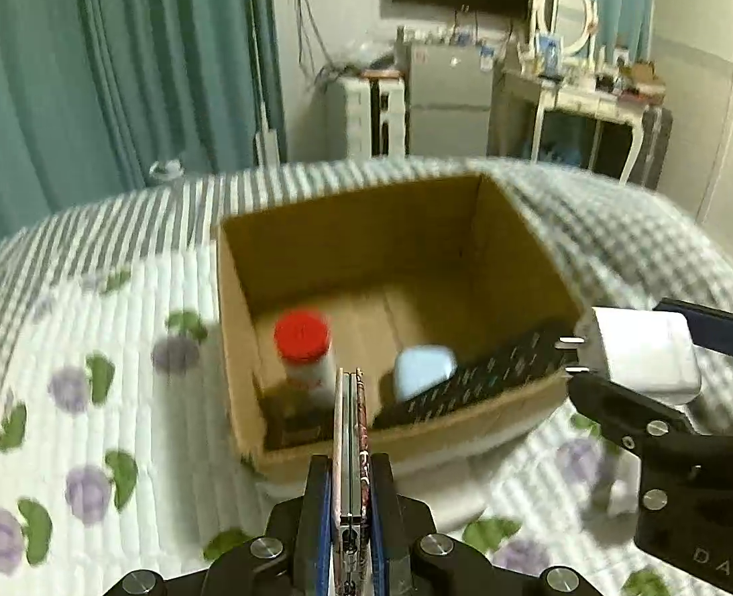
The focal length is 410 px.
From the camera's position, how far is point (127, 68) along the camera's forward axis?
5.171 ft

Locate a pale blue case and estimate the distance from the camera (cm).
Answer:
[425, 368], 30.3 cm

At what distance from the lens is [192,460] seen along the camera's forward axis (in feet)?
0.857

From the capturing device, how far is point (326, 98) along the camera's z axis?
1853mm

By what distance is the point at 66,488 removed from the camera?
0.712ft

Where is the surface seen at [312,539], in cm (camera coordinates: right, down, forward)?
(-1.0, 4.7, 7.1)

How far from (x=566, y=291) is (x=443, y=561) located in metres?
0.223

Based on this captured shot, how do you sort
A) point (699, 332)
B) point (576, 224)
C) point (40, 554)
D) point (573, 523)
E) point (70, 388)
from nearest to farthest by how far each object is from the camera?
point (699, 332), point (40, 554), point (573, 523), point (70, 388), point (576, 224)

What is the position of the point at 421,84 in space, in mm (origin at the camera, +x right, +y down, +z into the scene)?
(240, -923, 1593)

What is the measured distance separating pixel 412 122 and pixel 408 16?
634 millimetres

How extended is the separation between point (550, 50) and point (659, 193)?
1.095 metres

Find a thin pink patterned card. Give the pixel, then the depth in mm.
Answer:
[351,439], 107 mm

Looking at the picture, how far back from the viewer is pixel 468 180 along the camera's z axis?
1.059ft

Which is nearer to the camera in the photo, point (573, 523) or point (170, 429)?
point (573, 523)

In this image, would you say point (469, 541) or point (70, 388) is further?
point (70, 388)

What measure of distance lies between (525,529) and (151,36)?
2272mm

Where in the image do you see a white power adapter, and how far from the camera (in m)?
(640, 353), 0.138 m

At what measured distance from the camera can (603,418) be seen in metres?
0.125

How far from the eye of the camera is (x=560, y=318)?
0.836 feet

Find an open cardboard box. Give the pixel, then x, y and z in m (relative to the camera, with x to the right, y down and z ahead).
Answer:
(294, 225), at (-0.054, -0.056, 0.309)

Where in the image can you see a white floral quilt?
(58, 439)

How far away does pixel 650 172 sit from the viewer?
1931mm

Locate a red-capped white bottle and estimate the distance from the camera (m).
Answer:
[303, 350], 0.253 m
